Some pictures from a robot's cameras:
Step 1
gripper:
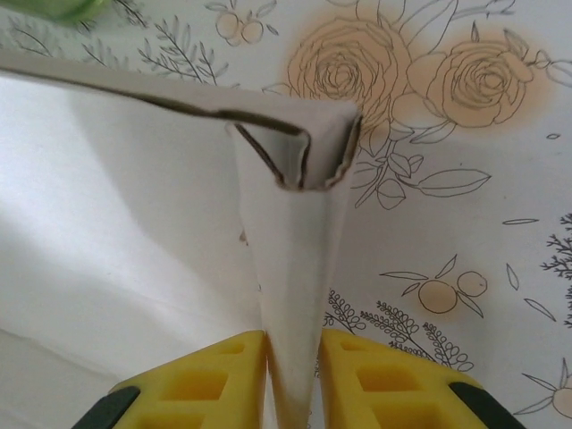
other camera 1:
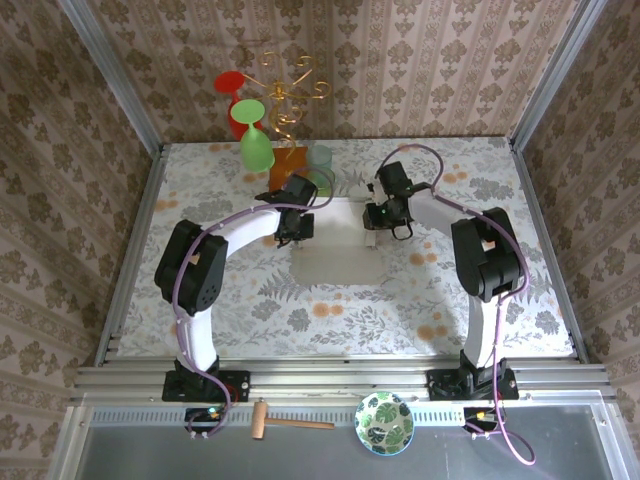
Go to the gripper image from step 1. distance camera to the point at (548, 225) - 10.2 cm
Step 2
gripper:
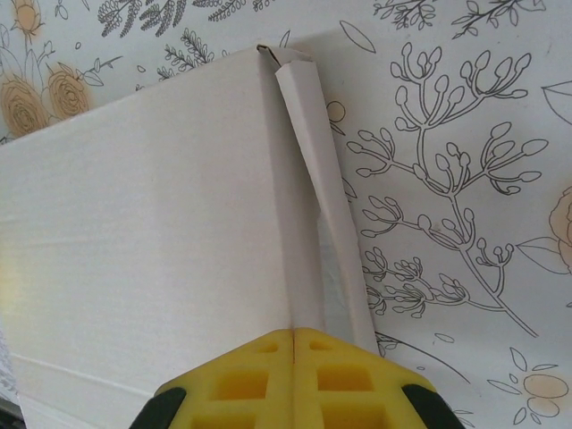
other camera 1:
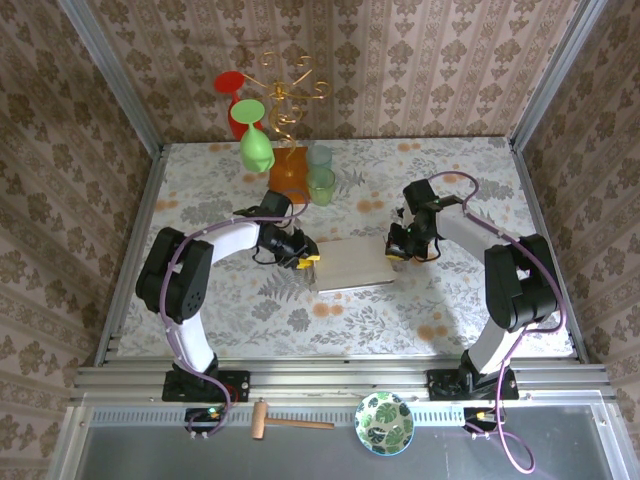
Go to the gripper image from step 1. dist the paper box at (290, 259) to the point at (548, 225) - 7.7 cm
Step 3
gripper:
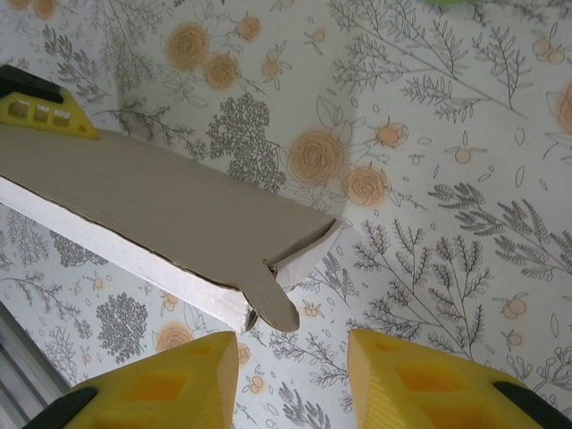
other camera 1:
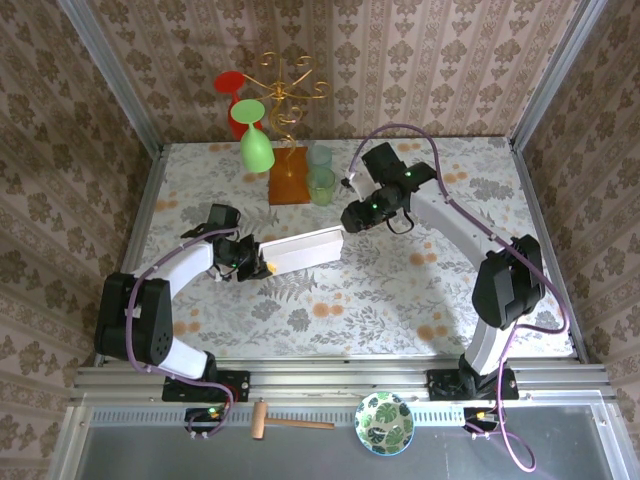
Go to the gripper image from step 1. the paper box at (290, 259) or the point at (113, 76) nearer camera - the paper box at (290, 259)
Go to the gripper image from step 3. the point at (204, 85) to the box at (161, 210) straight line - 17.2 cm
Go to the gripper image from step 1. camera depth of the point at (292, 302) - 10.2 cm
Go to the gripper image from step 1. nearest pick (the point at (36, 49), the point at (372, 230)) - the point at (372, 230)
